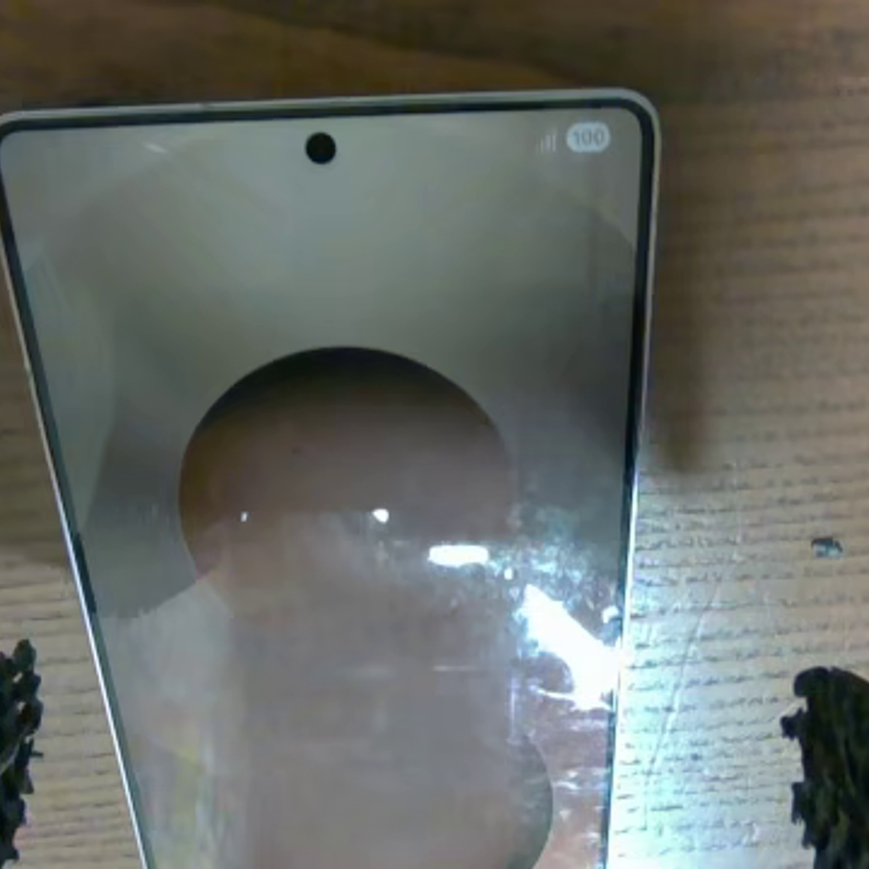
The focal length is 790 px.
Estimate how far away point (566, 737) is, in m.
0.123
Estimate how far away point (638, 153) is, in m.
0.094
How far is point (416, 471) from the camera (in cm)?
10.5
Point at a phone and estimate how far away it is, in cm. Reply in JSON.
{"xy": [334, 278], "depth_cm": 9.6}
